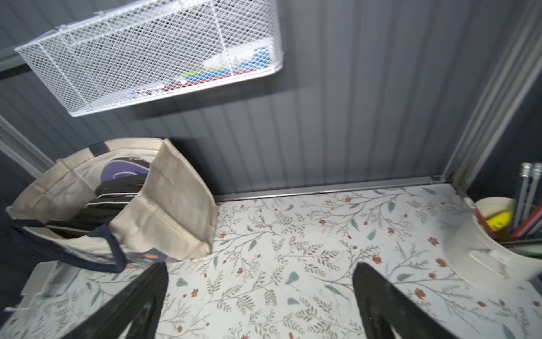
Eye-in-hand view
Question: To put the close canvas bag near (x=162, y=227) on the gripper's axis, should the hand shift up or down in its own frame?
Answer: down

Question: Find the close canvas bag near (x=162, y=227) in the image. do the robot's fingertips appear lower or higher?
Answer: lower

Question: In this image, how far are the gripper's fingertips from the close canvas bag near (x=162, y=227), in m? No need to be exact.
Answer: 0.35m

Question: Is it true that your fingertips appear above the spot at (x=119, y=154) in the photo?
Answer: no

